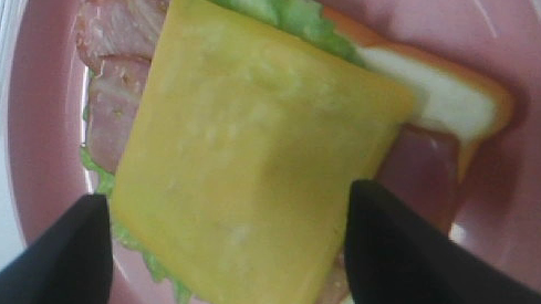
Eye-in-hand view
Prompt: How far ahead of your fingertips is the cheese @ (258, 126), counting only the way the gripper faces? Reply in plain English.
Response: The forward offset of the cheese @ (258, 126) from the gripper's fingertips along the tool axis is 4.5 cm.

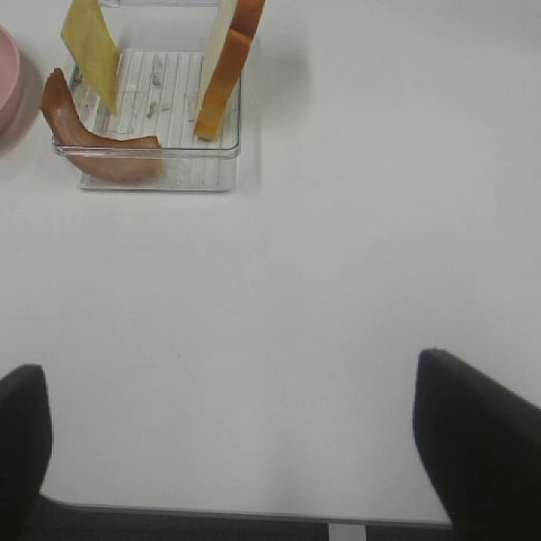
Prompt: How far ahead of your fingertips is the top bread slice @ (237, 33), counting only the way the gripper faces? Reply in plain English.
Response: The forward offset of the top bread slice @ (237, 33) from the gripper's fingertips along the tool axis is 30.5 cm.

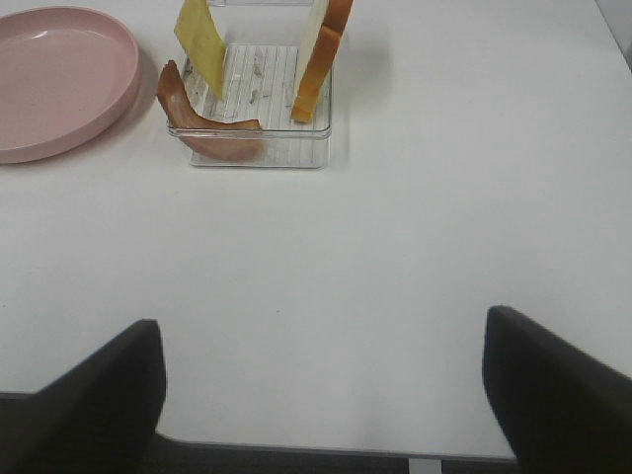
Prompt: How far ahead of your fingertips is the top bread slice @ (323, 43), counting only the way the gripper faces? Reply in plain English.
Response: The forward offset of the top bread slice @ (323, 43) from the gripper's fingertips along the tool axis is 31.1 cm.

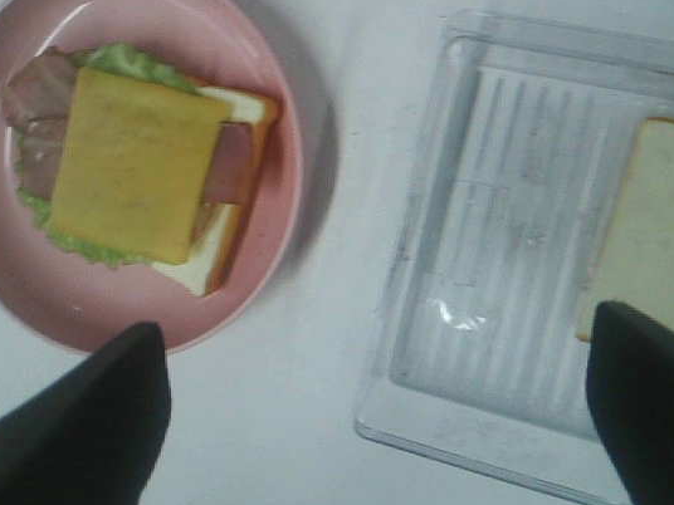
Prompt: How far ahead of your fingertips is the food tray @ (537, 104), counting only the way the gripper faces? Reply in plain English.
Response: The forward offset of the food tray @ (537, 104) from the gripper's fingertips along the tool axis is 20.4 cm.

